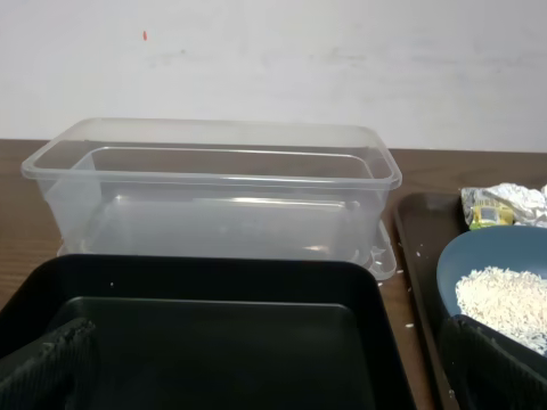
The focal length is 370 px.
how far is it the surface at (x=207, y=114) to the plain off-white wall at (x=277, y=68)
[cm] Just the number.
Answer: 13
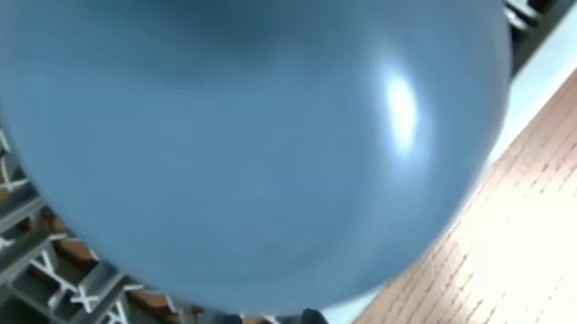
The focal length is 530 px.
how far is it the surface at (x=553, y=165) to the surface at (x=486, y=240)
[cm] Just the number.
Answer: 5
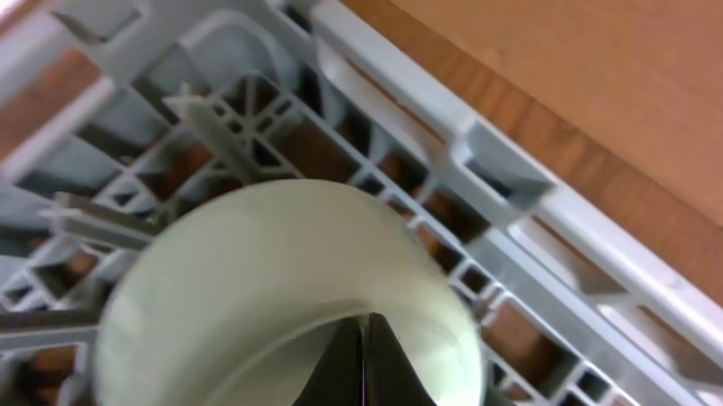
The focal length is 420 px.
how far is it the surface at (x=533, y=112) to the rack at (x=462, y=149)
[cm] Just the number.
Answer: 12
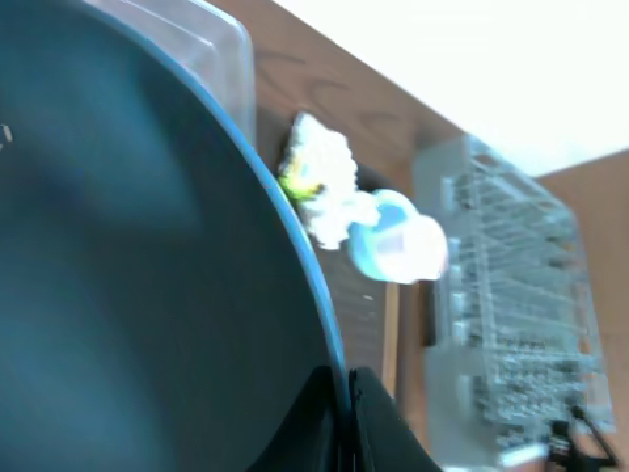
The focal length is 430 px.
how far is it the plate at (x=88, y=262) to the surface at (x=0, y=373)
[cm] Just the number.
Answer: 4
